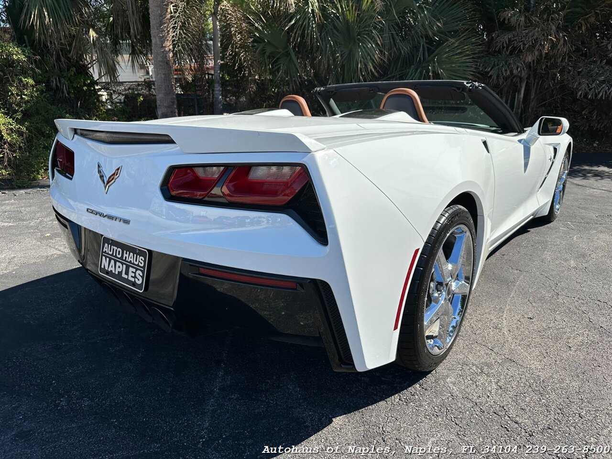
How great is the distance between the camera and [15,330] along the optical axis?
258 cm

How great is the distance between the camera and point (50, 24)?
721 cm

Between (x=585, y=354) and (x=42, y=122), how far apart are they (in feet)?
26.2

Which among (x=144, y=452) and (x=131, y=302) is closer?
(x=144, y=452)

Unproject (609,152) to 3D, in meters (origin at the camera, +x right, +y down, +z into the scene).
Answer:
(6.87, -1.73, 10.49)

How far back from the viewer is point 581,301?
2.96 meters

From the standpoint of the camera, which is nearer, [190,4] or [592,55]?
[190,4]

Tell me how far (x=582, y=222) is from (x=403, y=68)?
17.2 ft

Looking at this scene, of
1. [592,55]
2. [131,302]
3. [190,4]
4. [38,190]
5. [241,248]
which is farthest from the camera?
[592,55]

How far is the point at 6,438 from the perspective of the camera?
5.81 ft

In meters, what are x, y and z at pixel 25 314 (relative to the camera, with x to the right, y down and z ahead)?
(-1.67, 0.51, 2.76)

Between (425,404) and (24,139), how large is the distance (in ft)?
24.9

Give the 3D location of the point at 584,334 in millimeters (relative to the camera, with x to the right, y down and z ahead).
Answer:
(1532, 580, 2553)

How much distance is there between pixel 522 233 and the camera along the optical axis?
14.5 feet

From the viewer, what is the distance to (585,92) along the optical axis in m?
10.0

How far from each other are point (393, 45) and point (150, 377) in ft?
26.4

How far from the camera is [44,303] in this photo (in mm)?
2904

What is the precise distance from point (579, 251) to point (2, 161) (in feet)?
25.6

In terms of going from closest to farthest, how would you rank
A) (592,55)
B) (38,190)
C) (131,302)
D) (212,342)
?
(131,302) → (212,342) → (38,190) → (592,55)

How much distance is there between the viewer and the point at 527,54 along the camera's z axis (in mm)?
9188

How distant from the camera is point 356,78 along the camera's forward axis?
8297 millimetres

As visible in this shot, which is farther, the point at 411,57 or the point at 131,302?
the point at 411,57

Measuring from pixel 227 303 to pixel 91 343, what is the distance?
3.83 feet
